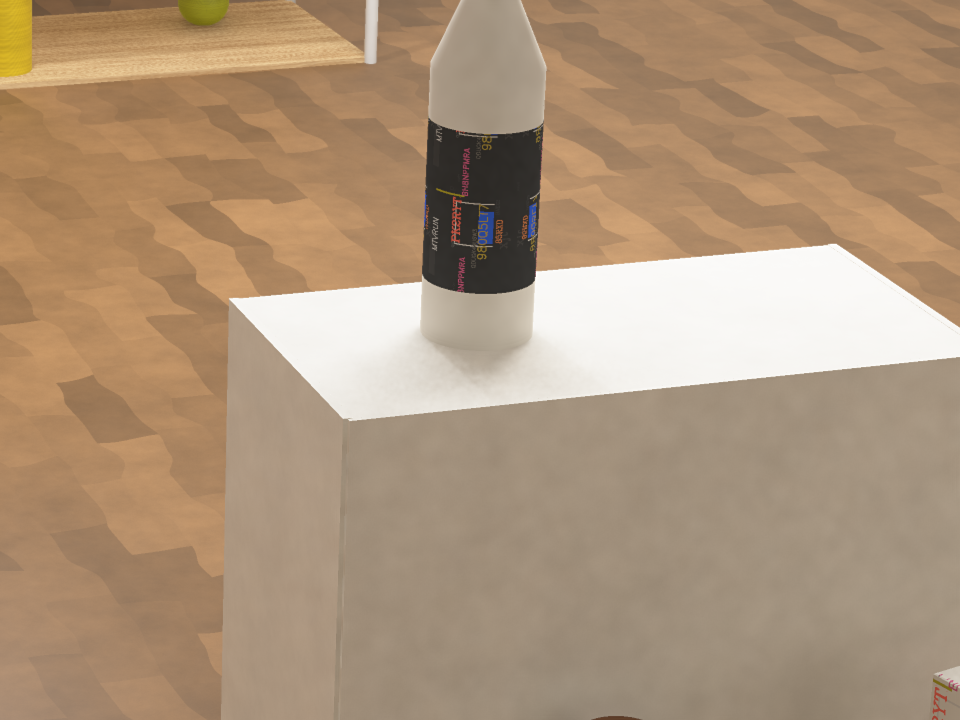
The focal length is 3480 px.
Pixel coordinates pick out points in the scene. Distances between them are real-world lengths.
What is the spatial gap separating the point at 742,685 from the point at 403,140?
1643 mm

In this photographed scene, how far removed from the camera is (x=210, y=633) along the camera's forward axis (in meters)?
2.677

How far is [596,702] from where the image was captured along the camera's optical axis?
2322 millimetres

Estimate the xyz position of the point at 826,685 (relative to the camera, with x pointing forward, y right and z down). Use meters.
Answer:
(2.389, 0.238, 0.223)

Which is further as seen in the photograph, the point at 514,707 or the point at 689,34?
the point at 689,34

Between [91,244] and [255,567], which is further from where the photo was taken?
[91,244]

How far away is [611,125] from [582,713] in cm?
176.1

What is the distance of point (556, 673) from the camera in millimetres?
2302

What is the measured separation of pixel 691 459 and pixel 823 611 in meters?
0.164

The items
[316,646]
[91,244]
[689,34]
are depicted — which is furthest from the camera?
[689,34]

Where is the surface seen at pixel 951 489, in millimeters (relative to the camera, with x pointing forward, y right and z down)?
(2371, 321, 88)

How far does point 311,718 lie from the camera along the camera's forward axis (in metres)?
2.296

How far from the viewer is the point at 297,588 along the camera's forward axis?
229.8cm

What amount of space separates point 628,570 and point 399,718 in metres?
0.180

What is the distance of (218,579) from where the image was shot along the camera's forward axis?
9.095ft

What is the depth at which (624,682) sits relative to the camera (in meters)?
2.325

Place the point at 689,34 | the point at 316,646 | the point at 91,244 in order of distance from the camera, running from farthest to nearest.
the point at 689,34 > the point at 91,244 > the point at 316,646

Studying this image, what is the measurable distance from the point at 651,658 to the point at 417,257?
1260 millimetres

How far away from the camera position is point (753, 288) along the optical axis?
2.449 m

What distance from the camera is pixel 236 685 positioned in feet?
8.033

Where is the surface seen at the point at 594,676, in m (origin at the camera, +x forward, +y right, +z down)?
(2.314, 0.076, 0.211)

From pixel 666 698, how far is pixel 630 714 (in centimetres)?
2.7
